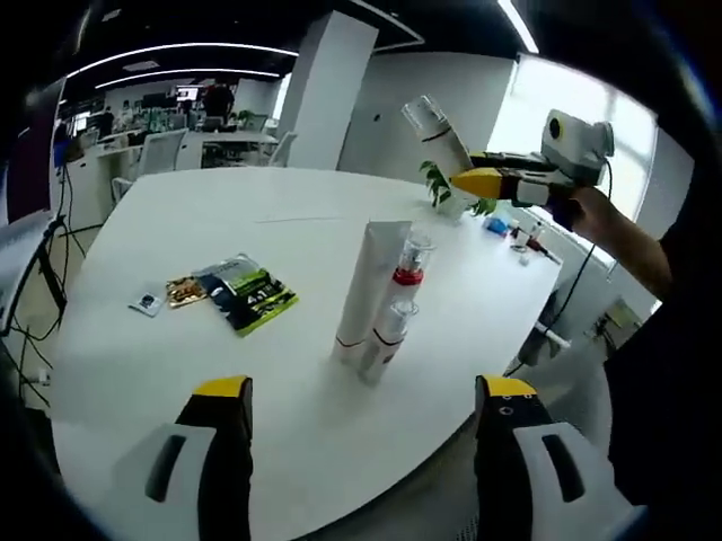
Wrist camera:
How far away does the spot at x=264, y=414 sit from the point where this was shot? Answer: Approximately 20.4 cm.
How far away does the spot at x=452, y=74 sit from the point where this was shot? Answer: Approximately 207.4 cm.
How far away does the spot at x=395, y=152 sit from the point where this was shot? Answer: Approximately 297.9 cm.
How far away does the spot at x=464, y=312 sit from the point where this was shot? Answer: Approximately 46.0 cm.
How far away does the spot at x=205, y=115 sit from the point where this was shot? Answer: Approximately 284.6 cm.
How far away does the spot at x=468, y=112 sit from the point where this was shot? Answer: Approximately 211.3 cm.
